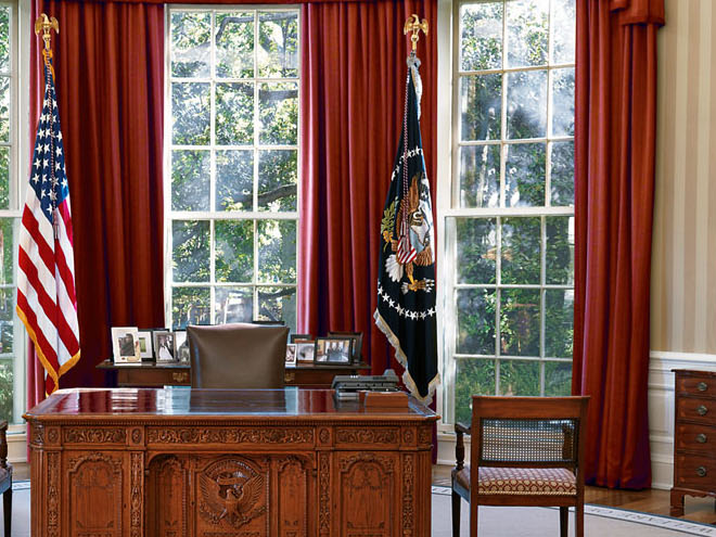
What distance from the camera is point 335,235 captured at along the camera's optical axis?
6640 millimetres

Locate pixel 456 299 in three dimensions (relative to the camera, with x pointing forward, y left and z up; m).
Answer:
(6.83, -0.61, -0.20)

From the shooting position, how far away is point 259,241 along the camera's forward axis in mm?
6903

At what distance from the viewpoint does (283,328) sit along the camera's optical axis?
545cm

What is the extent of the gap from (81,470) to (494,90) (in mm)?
3800

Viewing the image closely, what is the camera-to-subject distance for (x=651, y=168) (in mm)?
6207

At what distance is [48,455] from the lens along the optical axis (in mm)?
3981

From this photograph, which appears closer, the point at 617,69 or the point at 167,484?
the point at 167,484

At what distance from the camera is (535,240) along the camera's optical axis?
667 centimetres

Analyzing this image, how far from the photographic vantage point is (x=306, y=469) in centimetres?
415

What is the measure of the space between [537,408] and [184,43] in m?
3.72

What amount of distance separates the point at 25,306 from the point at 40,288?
15cm

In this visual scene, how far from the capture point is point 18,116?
21.4 ft

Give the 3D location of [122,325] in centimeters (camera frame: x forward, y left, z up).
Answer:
(651, 146, -36)

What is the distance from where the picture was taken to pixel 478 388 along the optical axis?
6.82 m

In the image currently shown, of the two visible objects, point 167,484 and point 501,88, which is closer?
point 167,484

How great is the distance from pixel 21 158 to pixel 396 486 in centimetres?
359

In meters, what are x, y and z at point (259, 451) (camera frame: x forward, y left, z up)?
(4.11, 0.38, -0.71)

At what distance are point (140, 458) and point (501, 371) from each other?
322 cm

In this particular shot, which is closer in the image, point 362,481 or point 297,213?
point 362,481

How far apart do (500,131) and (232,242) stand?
1812 mm
